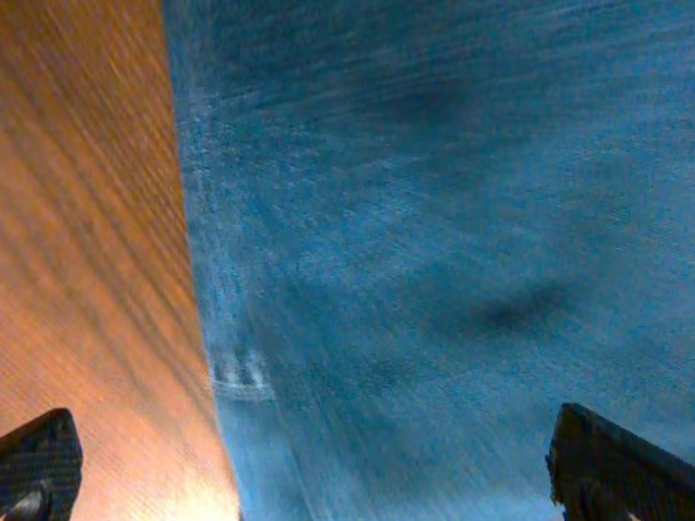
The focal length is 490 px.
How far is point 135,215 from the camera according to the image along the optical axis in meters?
0.142

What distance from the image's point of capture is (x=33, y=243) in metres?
0.135

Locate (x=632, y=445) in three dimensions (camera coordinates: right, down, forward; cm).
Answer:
(4.4, 2.9, 7.8)

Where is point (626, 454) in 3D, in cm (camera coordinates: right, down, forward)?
(4.2, 2.9, 7.6)

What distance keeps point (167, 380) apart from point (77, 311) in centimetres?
3.6

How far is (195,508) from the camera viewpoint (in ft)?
0.562

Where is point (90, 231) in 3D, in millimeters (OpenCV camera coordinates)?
(-76, -8, 139)

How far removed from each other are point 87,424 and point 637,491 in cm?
15.0

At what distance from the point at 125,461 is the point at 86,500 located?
0.019m

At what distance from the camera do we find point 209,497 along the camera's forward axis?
17.2 centimetres

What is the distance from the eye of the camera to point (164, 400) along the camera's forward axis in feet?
0.523

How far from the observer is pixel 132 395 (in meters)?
0.156

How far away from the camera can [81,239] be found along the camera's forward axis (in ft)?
0.456

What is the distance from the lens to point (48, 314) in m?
0.142

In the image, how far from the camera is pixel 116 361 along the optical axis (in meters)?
0.151

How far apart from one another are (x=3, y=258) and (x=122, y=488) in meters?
0.086

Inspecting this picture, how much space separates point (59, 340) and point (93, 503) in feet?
0.198
